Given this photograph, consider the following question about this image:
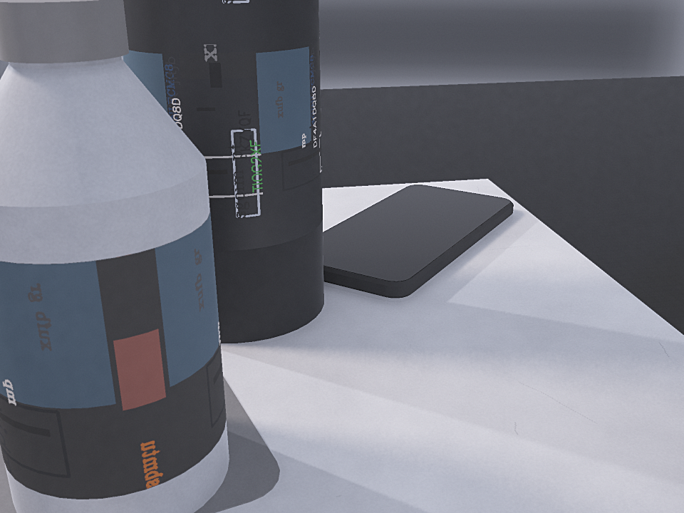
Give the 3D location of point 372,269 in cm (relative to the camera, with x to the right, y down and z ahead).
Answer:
(1.4, 0.6, 35.1)

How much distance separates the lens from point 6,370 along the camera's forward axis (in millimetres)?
184

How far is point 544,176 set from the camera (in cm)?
288.0

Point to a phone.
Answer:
(408, 238)

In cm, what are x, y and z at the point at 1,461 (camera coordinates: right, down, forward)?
(-10.6, 6.3, 23.3)

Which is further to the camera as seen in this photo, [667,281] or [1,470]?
[667,281]

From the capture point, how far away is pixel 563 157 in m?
3.134

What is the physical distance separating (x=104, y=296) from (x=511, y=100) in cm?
436.8

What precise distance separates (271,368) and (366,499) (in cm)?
8.1

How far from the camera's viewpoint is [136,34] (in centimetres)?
26.6

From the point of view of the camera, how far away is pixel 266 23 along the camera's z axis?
261 millimetres

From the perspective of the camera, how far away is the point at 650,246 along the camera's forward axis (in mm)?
2192

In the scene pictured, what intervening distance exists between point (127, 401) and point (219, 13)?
0.137m

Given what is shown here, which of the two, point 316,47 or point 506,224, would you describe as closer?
point 316,47

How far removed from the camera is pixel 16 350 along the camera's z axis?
180mm

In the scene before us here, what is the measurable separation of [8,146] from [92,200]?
23 millimetres

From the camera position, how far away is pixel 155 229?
177 millimetres

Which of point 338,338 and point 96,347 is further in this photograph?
point 338,338
